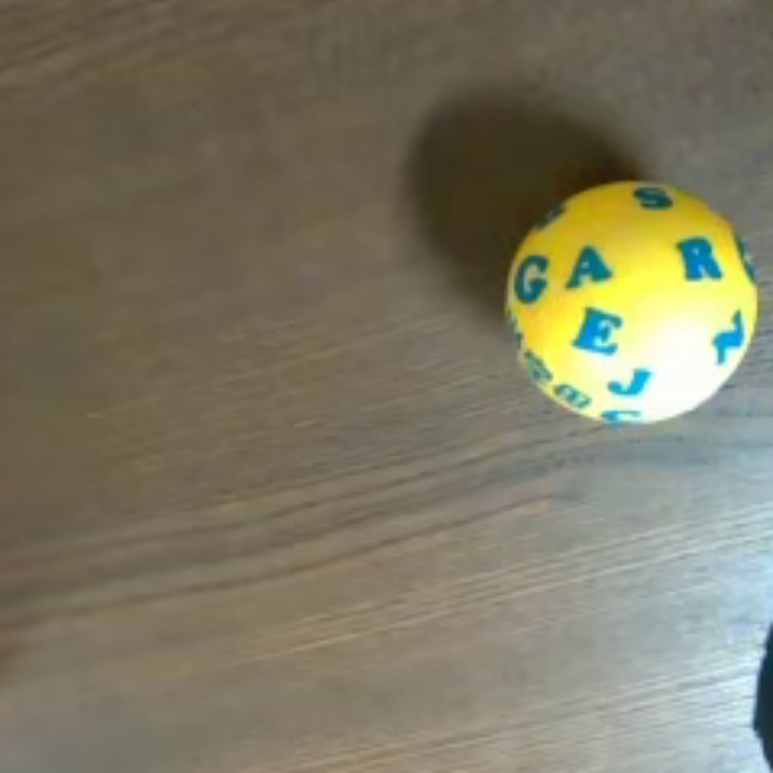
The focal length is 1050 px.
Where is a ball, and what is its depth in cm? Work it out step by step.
Pixel: (629, 312)
Edges: (509, 302), (755, 302)
Size in pixels = 755 - 509 = 246 px
True size ~ 6.2 cm
Distance from the camera = focal length * true size / size in pixels = 1050 * 6.2 / 246 = 26.5 cm
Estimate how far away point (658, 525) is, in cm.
33.4
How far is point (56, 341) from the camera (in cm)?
33.9
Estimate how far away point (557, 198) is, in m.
0.321
